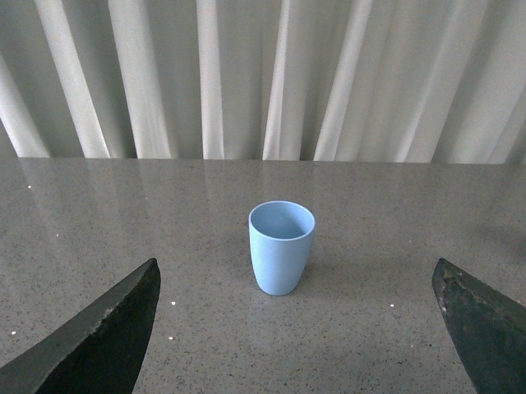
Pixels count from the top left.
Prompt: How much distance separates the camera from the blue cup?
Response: around 427 mm

